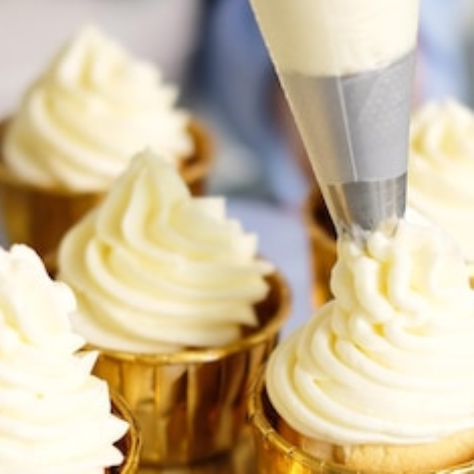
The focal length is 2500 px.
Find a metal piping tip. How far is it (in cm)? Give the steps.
Pixel: (358, 142)
Endpoints: (349, 75), (368, 232)
Size in pixels = √((368 − 349)² + (232 − 75)²) = 158 px
Real size ≈ 3.5 cm
Distance = focal length × real size ÷ size in pixels = 2500 × 3.5 ÷ 158 = 55.4 cm
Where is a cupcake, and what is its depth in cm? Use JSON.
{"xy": [388, 414], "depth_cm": 57.2}
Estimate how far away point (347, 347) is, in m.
0.578
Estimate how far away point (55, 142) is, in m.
0.706
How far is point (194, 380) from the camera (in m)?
0.622
